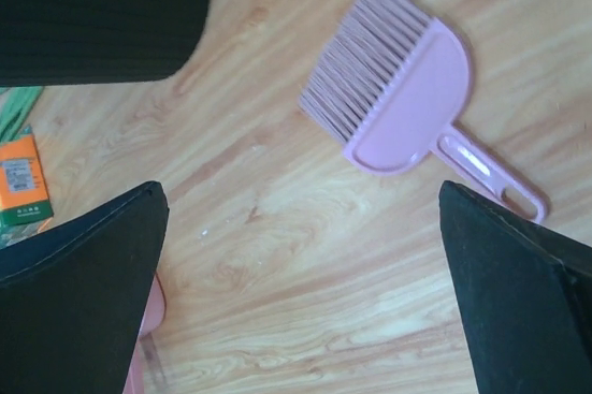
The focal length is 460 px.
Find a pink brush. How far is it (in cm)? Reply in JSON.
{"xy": [385, 97], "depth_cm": 33.5}
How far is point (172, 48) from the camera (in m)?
0.45
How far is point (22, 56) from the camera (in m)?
0.34
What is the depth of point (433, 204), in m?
0.32
